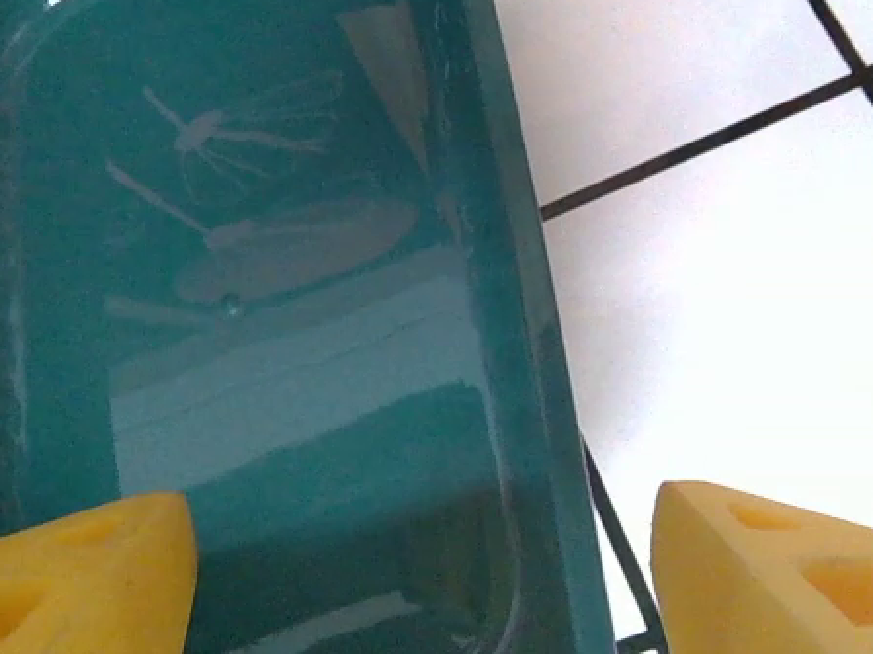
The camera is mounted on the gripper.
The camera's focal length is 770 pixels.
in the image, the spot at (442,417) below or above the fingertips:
above
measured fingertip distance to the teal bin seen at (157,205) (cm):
15.1
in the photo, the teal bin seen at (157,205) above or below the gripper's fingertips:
above
